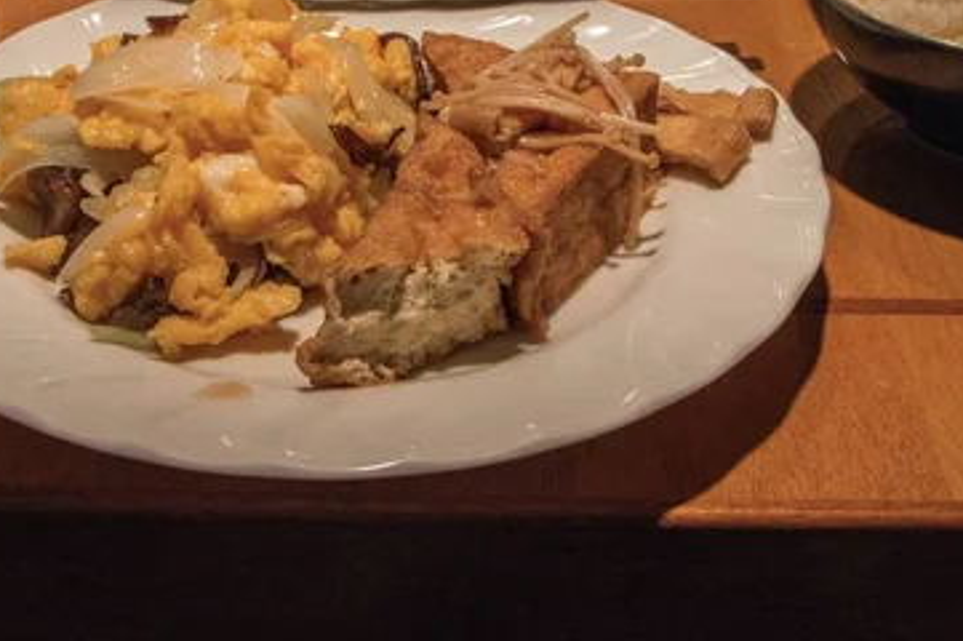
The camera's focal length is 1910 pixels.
1. What's the camera's distance to the large white plate located at [284, 417]? (in centimeters) Roughly is fine. Write numbers in words.
forty-two centimetres
